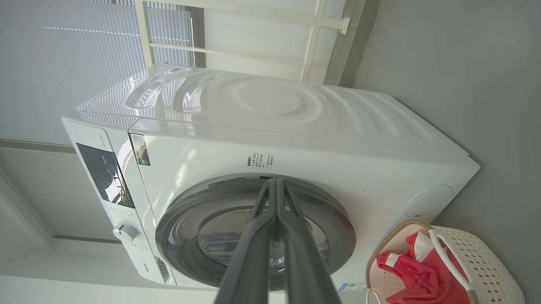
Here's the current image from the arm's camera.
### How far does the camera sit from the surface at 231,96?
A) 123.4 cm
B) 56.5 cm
B) 56.5 cm

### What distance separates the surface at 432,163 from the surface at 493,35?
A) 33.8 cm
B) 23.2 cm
A) 33.8 cm

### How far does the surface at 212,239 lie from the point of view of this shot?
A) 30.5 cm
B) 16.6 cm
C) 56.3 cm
C) 56.3 cm

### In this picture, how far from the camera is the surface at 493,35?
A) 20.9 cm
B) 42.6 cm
B) 42.6 cm

